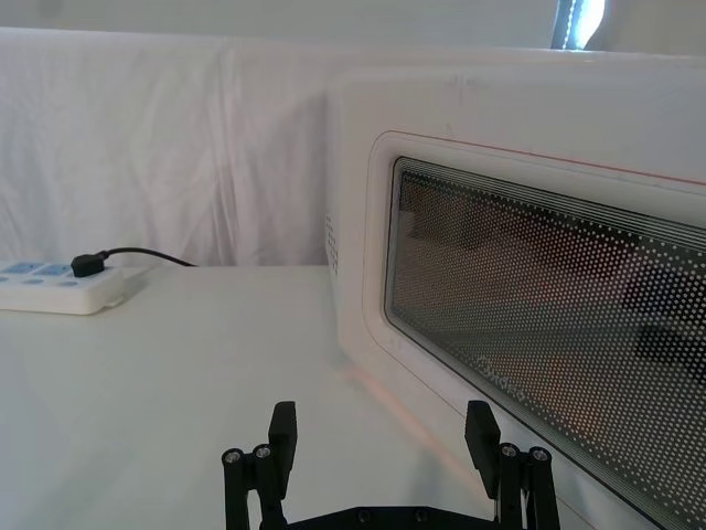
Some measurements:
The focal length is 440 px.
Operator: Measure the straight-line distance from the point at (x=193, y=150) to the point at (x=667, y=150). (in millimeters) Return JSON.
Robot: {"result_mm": 589}
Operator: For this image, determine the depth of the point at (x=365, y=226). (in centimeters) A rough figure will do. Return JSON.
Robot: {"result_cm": 33}
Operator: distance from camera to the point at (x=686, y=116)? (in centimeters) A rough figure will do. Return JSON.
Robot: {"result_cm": 14}
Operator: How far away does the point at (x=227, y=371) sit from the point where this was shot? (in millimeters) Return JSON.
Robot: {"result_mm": 389}
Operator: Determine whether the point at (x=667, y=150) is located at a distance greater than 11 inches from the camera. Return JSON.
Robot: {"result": false}
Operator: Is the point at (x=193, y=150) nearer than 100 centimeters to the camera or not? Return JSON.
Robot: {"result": true}
